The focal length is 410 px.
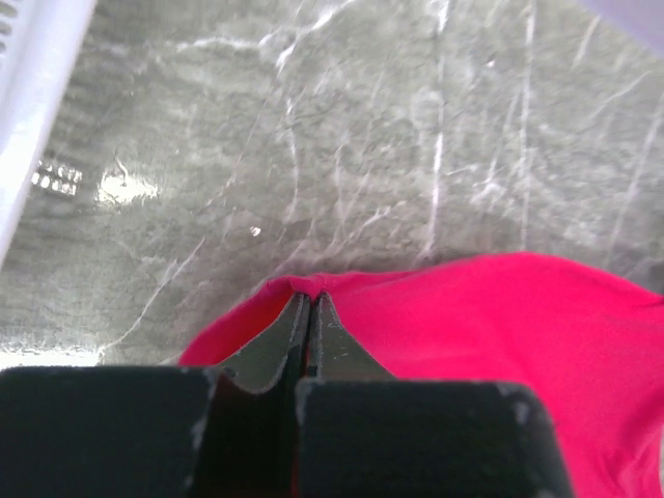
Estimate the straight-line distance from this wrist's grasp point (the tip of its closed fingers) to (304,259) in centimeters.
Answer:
14.4

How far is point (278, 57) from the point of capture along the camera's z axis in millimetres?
272

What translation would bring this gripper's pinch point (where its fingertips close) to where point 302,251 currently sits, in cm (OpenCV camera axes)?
(-1.4, -1.8, 14.2)

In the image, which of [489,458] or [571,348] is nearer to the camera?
[489,458]

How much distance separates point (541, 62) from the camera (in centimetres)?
37.4

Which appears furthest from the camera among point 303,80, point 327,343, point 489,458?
point 303,80

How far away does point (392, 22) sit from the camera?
30.6 cm

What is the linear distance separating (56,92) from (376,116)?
21.8 cm

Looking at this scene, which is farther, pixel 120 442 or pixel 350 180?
pixel 350 180

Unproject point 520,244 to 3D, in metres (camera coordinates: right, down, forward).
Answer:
(0.180, -0.007, 0.383)

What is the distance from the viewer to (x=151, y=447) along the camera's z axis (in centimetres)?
3.0

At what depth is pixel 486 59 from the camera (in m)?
0.346

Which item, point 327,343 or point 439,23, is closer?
point 327,343

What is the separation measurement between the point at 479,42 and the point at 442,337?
25.0 cm

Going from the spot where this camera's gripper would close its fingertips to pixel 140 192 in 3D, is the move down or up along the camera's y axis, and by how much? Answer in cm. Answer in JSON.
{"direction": "up", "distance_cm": 5.3}

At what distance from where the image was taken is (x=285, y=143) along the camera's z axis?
279 millimetres

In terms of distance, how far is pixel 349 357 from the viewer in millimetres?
86

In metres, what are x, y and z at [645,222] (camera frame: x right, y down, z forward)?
(0.367, -0.034, 0.467)

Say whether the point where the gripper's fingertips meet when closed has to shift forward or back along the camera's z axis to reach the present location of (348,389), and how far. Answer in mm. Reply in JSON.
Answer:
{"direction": "back", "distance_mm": 116}

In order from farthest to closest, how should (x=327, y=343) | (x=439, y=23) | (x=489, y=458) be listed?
(x=439, y=23) → (x=327, y=343) → (x=489, y=458)

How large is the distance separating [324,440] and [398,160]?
1.001 feet

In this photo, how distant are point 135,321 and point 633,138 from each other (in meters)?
0.522

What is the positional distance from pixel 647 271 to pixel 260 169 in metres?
0.476

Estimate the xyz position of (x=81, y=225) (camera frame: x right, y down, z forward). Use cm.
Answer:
(-14.4, -1.5, 23.3)

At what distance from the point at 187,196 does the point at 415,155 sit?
0.583 ft

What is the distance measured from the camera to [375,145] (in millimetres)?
308

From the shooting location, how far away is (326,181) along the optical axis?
0.294 metres
